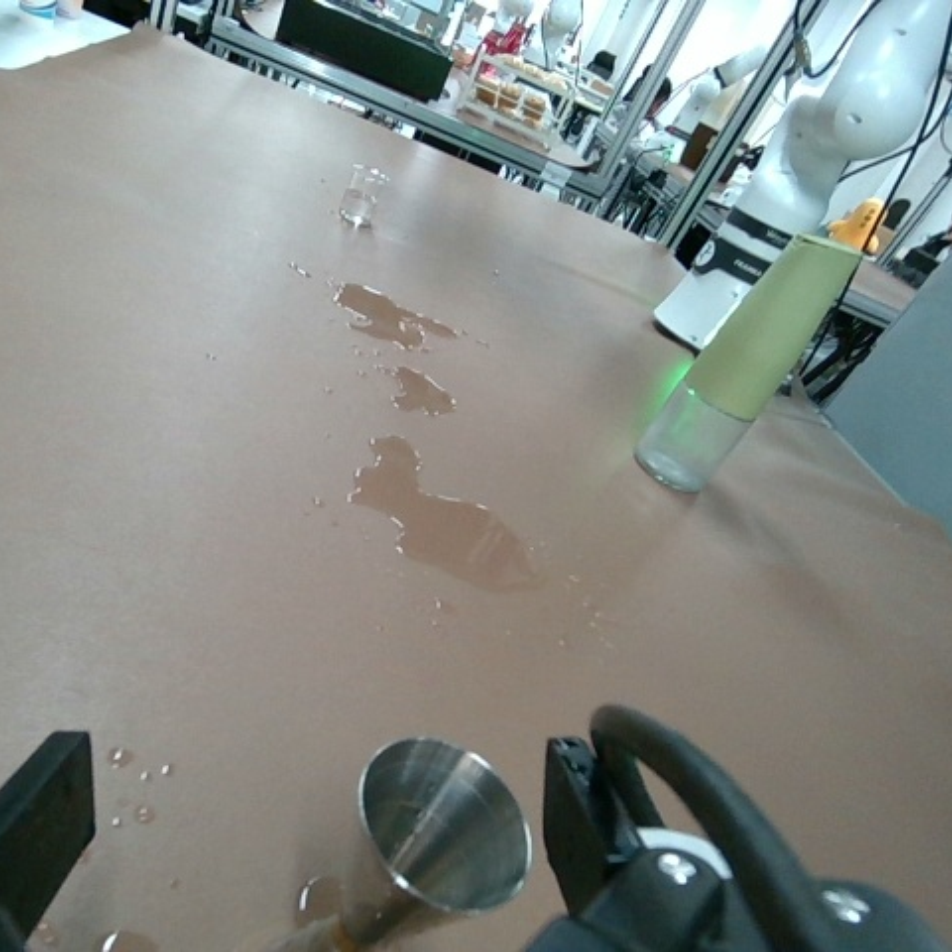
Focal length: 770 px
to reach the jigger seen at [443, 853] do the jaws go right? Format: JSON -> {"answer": true}
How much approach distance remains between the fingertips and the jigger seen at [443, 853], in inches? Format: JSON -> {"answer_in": 1.7}
